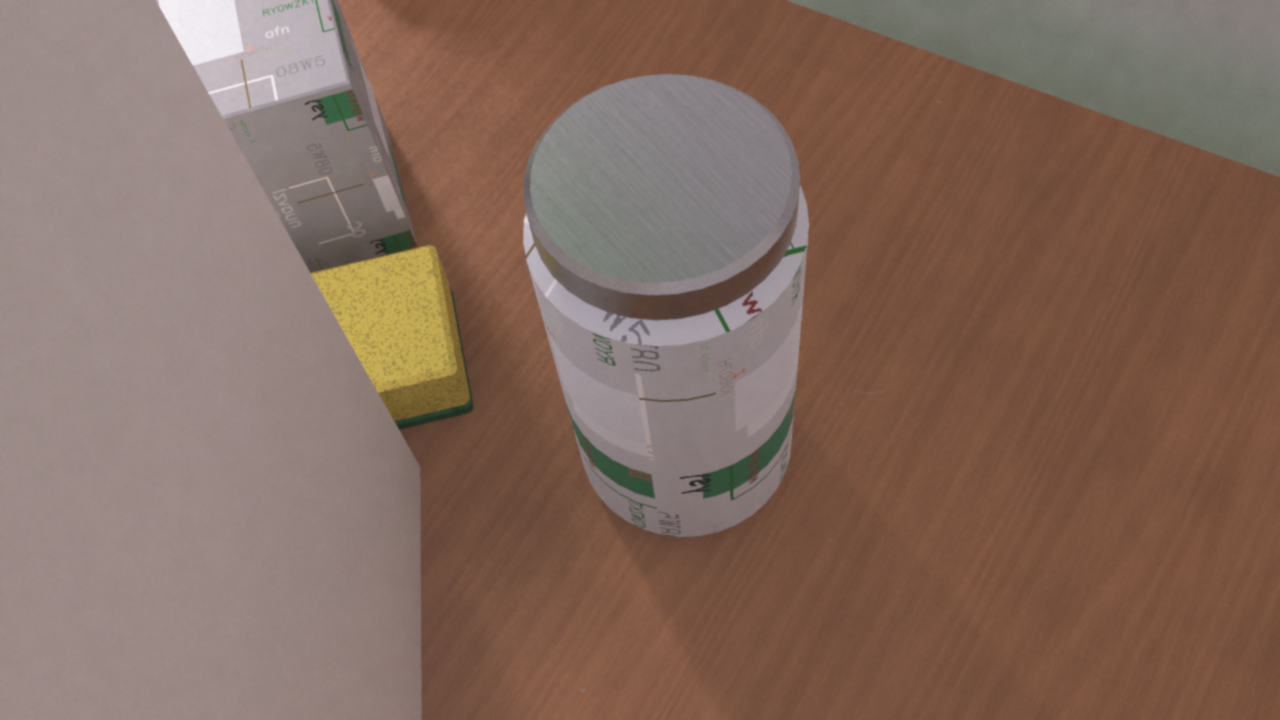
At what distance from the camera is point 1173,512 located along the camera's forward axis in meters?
0.392

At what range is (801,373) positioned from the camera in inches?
16.83

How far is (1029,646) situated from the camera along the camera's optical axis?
374mm

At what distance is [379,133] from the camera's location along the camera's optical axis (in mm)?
448

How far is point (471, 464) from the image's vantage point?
1.377 feet

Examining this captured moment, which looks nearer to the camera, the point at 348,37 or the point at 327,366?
the point at 327,366

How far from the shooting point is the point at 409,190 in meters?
0.482

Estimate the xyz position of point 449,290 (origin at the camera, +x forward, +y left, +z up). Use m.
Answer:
(0.444, 0.071, 0.026)

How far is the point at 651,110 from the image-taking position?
296mm

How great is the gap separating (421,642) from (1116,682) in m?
0.219

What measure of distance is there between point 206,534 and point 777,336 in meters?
0.148

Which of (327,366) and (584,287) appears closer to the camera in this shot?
(584,287)

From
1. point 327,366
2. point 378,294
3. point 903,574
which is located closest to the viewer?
point 327,366

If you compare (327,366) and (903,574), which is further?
(903,574)

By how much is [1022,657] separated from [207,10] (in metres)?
0.343

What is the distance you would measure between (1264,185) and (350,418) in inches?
13.72

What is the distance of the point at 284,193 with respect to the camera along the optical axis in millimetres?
421

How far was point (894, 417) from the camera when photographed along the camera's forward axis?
1.366 feet

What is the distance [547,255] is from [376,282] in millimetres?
158

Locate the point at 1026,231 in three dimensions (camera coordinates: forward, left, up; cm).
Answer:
(45.0, -14.6, 4.8)

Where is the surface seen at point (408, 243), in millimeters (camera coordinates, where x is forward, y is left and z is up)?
(464, 90, 45)

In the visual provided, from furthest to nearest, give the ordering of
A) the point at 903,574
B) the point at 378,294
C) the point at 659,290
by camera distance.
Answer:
the point at 378,294 > the point at 903,574 > the point at 659,290

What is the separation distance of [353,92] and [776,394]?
17.3cm
